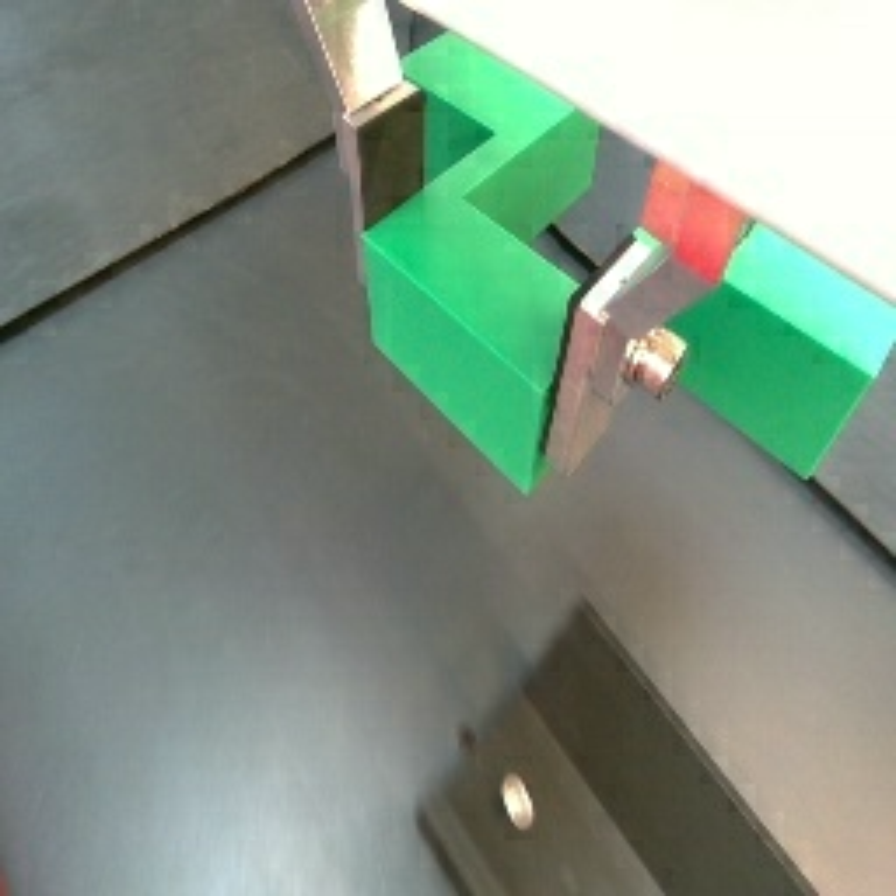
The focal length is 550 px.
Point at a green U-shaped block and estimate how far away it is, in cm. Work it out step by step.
Pixel: (463, 306)
Opposite edges: (364, 242), (568, 278)
Apparent size = sqrt((568 - 364)^2 + (278 - 242)^2) = 207 px
True size: about 5.7 cm
Depth = focal length * true size / apparent size = 550 * 5.7 / 207 = 15.1 cm
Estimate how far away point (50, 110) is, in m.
0.280
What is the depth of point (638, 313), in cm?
10.5
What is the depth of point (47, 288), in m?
0.289
